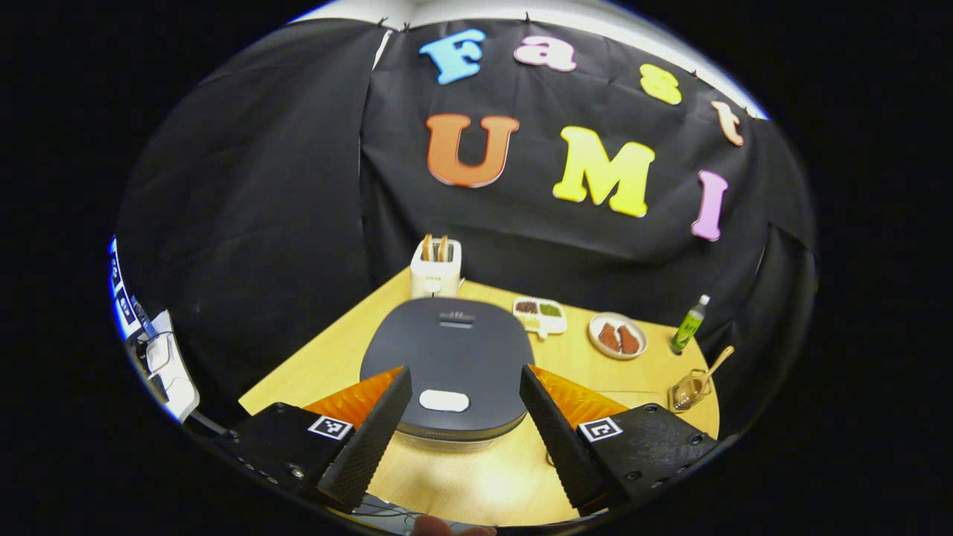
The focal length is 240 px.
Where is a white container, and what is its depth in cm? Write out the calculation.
Pixel: (435, 276)
Endpoints: (410, 269), (460, 269)
Size in the image = 460 - 410 = 50 px
Actual size: about 11.6 cm
Distance = focal length * actual size / size in the image = 240 * 11.6 / 50 = 55.7 cm
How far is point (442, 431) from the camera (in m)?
0.163
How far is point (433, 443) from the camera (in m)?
0.190
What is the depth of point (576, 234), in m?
0.731
